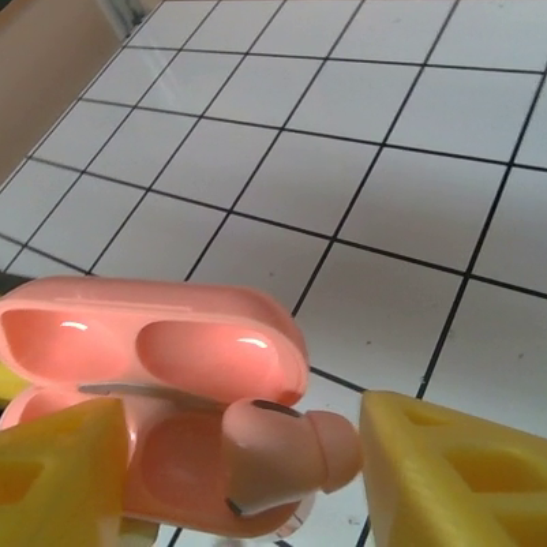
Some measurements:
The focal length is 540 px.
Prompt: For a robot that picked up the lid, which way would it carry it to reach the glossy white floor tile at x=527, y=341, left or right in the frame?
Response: right

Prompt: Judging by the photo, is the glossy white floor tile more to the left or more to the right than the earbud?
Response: right

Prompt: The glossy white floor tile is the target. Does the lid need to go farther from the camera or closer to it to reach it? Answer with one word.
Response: farther

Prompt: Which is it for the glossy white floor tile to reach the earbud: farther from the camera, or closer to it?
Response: closer

